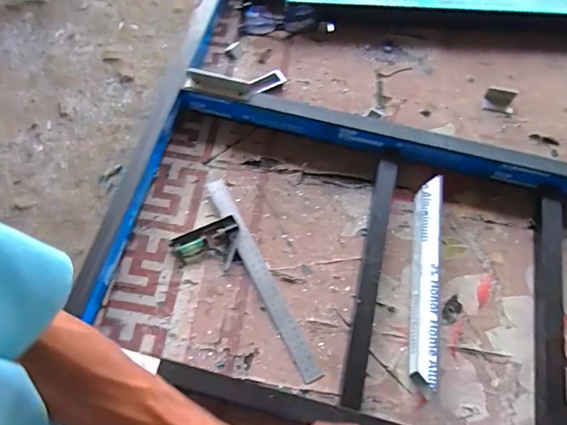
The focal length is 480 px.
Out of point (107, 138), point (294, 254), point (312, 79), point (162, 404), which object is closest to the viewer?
point (162, 404)

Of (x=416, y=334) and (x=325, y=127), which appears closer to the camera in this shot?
(x=416, y=334)

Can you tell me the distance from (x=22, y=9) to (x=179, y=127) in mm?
1556

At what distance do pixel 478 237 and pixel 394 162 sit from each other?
0.159 m

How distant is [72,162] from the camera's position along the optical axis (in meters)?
1.518

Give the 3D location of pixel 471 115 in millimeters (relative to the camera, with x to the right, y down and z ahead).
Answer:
(305, -158, 806)

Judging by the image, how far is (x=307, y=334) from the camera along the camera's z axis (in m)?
0.611

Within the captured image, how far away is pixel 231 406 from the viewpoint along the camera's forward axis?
51.4cm

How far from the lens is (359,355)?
0.600m

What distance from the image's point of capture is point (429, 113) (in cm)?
79.1

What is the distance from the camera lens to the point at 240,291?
2.057 feet

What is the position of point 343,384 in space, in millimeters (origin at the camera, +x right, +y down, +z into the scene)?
(72, 209, 584)

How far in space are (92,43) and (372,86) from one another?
1.427m

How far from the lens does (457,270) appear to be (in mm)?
670

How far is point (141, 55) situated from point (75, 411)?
1.694m

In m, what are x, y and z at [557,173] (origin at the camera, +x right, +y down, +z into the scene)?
(0.388, -0.055, 0.710)

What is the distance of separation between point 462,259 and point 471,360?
13.6 centimetres

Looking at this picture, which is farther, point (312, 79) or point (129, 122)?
point (129, 122)

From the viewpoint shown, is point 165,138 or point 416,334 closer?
point 416,334

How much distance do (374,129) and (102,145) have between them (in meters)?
1.166

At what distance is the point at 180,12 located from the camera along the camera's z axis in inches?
74.46

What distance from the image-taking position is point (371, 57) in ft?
2.766

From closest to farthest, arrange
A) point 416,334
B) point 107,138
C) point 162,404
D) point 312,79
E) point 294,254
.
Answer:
point 162,404, point 416,334, point 294,254, point 312,79, point 107,138
